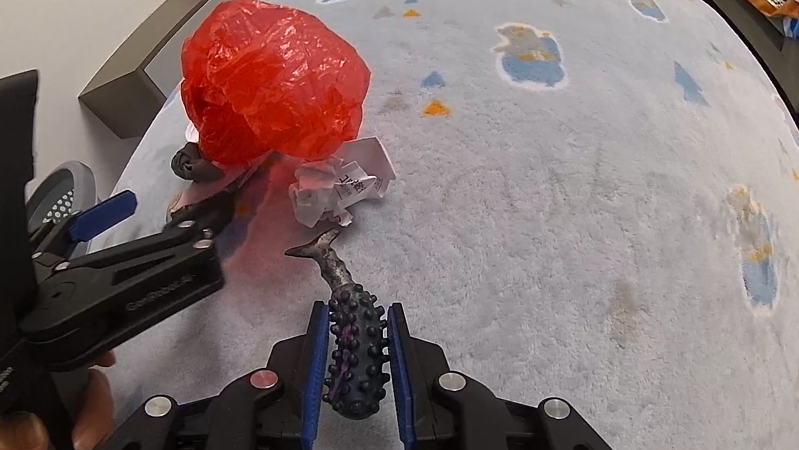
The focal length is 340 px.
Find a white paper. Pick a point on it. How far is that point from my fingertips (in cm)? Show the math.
Where the fingertips would meet: pixel (359, 332), depth ~ 12.9 cm
White paper: pixel (359, 171), depth ~ 16.1 cm
Forward = object depth - fingertip depth = 16.1 - 12.9 = 3.2 cm
Right of the fingertips ~ 0.0 cm
Down from the fingertips ~ -6.7 cm
Straight-line distance = sqrt(forward**2 + right**2 + down**2) = sqrt(3.2**2 + 0.0**2 + (-6.7)**2) = 7.4 cm
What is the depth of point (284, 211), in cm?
19.3
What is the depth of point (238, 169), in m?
0.194
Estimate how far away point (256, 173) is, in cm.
21.2
